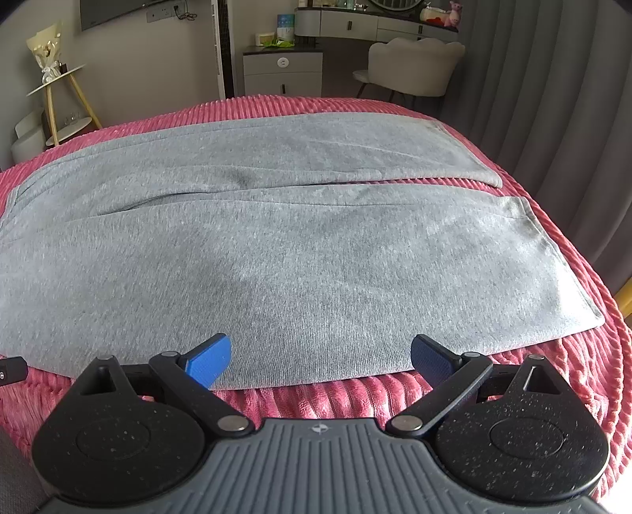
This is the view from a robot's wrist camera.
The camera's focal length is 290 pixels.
> distance camera the spot at pixel (339, 206)
No need to be exact.
about 15 inches
> Range to the spot at pixel (359, 282)? No need to be exact.
about 12 inches
> What's the camera's distance to the spot at pixel (430, 192)? No need to be exact.
about 16 inches
